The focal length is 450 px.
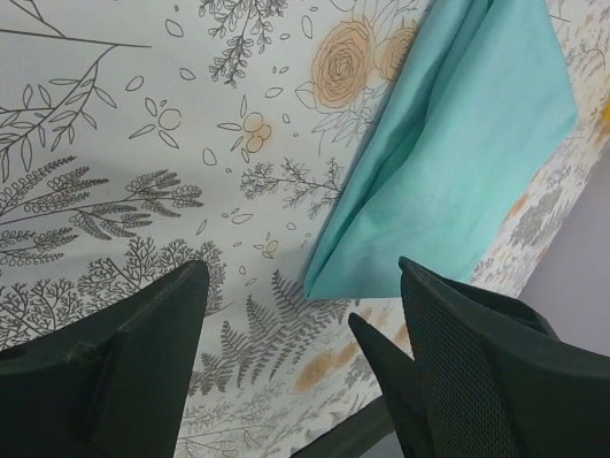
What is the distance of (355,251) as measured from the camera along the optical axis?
258 millimetres

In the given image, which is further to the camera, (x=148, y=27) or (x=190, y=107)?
(x=190, y=107)

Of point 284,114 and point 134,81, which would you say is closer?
point 134,81

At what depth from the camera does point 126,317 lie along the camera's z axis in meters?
0.096

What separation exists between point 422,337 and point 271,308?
14.7 cm

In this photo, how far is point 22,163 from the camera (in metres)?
0.126

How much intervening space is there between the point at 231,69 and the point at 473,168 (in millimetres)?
183

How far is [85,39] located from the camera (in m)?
0.121

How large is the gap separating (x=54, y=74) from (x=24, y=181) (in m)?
0.032

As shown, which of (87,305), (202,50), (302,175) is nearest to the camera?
(202,50)

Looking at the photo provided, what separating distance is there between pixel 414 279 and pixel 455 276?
0.796 ft

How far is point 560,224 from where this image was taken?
781mm

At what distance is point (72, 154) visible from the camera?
135 mm

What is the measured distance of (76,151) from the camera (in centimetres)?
13.5

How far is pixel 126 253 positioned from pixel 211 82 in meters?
0.070

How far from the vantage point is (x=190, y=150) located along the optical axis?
0.536 feet

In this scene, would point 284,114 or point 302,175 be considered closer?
point 284,114

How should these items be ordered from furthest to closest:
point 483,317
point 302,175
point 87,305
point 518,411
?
point 302,175 > point 87,305 > point 483,317 > point 518,411

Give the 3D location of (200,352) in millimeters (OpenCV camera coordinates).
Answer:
(-54, 64, 233)

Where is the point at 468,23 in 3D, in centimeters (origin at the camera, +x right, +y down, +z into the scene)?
(8.2, -10.3, 22.2)

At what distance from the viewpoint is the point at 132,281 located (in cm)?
17.7

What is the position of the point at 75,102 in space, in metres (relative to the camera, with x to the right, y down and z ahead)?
(-0.066, -0.036, 0.128)
